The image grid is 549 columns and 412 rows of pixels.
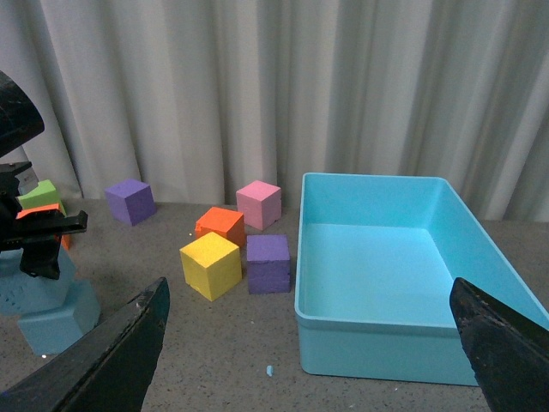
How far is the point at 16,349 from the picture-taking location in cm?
40.8

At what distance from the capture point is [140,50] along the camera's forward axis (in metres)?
0.588

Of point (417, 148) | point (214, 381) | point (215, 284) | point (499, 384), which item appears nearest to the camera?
point (499, 384)

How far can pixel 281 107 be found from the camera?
0.638 metres

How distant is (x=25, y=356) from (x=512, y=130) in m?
0.811

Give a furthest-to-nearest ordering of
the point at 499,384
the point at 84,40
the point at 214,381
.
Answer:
the point at 84,40, the point at 214,381, the point at 499,384

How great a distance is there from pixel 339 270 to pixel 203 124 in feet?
1.169

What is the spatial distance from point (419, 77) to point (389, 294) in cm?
35.5

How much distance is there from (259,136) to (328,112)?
0.432ft

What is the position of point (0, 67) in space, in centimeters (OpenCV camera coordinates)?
(-46.9, -24.4, 57.9)

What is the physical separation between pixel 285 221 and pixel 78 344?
1.944 feet

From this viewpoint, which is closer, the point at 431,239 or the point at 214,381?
the point at 214,381

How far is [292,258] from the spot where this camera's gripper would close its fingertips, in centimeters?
46.0

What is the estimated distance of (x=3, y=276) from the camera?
1.085 feet

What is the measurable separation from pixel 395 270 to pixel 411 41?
361 mm

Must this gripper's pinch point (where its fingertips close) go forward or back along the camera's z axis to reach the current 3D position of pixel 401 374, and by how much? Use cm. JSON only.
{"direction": "forward", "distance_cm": 25.7}

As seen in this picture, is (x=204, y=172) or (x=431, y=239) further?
(x=204, y=172)

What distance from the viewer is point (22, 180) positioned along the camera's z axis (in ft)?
1.071

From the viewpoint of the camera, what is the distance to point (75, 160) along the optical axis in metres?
0.706

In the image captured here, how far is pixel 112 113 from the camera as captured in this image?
24.44 inches

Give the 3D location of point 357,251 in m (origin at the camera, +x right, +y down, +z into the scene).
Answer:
(0.136, 0.069, 0.565)

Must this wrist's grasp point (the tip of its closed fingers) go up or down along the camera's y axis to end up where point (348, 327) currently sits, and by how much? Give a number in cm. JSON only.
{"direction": "down", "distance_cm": 8.8}

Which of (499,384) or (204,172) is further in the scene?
(204,172)

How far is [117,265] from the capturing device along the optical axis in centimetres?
54.3

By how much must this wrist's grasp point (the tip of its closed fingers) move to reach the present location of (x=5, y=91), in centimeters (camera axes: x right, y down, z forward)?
(-20.4, -10.9, 14.6)

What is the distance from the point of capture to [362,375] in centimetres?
36.6

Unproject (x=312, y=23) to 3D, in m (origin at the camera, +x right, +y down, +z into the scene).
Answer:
(0.062, -0.308, 0.560)
